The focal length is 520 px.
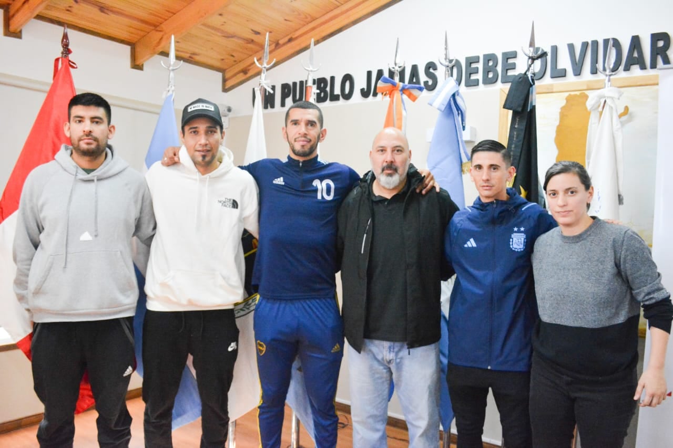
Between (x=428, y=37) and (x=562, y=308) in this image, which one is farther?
(x=428, y=37)

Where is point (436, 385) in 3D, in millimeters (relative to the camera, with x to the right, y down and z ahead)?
(423, 686, 2199)

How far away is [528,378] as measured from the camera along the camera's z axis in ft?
6.55

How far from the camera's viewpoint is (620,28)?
124 inches

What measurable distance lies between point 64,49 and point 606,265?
284 centimetres

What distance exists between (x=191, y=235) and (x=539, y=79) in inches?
97.0

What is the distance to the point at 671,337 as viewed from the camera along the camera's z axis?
239 cm

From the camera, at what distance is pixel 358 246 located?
2.24m

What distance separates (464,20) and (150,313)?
113 inches

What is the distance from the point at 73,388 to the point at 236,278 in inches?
32.4

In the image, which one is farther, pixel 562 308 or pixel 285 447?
pixel 285 447

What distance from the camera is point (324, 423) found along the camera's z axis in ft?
7.75

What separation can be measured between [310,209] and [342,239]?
20cm

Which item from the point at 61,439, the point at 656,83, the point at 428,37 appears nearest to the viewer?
the point at 61,439

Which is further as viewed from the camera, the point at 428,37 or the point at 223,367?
the point at 428,37

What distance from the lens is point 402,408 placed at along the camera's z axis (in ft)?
7.39

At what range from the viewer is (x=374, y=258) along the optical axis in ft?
7.23

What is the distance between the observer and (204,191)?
7.75ft

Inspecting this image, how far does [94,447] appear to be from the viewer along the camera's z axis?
126 inches

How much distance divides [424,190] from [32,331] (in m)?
1.95

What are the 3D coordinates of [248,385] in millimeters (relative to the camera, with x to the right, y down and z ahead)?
(-476, 877, 2812)

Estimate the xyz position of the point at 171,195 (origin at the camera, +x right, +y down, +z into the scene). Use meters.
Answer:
(-0.75, -0.13, 2.36)

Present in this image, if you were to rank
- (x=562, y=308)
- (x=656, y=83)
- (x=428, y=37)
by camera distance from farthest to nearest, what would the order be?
(x=428, y=37) → (x=656, y=83) → (x=562, y=308)
